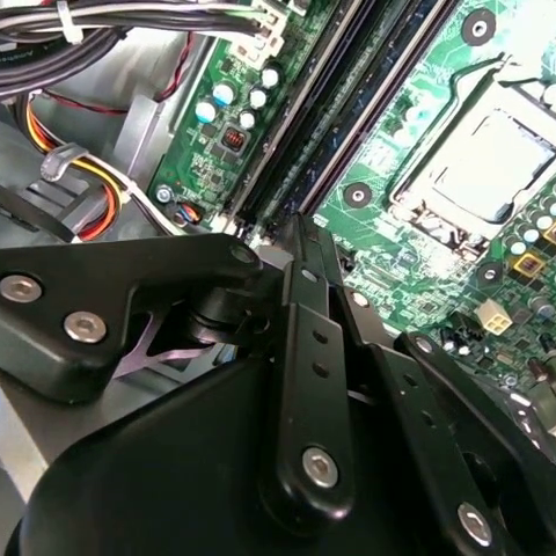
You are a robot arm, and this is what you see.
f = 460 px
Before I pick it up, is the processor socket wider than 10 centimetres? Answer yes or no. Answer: no
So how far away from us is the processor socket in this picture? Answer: 18.0 centimetres
